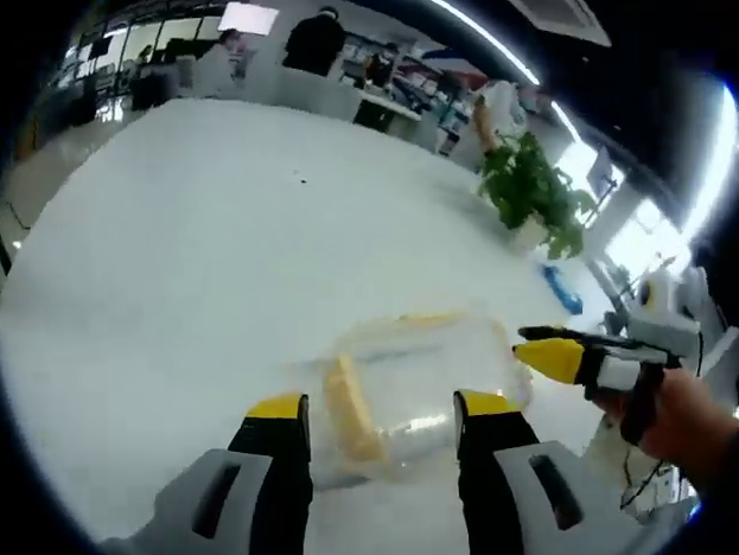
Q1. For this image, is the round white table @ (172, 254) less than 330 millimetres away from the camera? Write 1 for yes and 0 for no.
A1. 1

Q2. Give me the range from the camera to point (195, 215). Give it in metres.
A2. 0.256 metres

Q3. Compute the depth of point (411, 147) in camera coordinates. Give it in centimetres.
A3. 96.2 centimetres

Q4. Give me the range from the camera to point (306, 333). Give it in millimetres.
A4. 223 millimetres

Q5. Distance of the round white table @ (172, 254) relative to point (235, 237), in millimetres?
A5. 80 millimetres

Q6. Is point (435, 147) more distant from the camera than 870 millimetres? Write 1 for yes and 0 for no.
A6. 1

